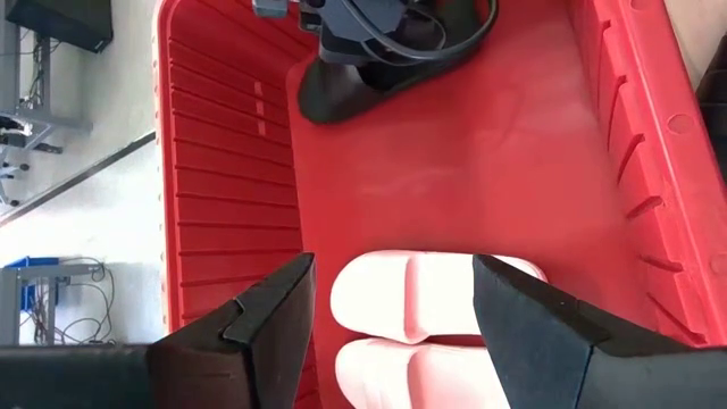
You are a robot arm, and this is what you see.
**What distance separates pixel <516, 194> from the camera? Reply in plain English.**
Looking through the camera, pixel <516, 194> is about 384 mm away.

**What's the camera-distance offset of pixel <101, 172> beyond pixel <460, 357>? Reply in plain English.**
The difference in camera distance, pixel <101, 172> minus pixel <460, 357>, is 2511 mm.

**From the camera's viewpoint, is pixel <132, 292> closer in than pixel <495, 46>? Write 1 for yes and 0 for no.**
0

**dist pixel <460, 357> to pixel <495, 46>? Reply in plain English.**
The distance of pixel <460, 357> from pixel <495, 46> is about 337 mm.

**I'd like to know which is nearer the camera: pixel <68, 82> or pixel <561, 151>. Reply in plain English.**
In this photo, of pixel <68, 82> and pixel <561, 151>, the one closer to the camera is pixel <561, 151>.

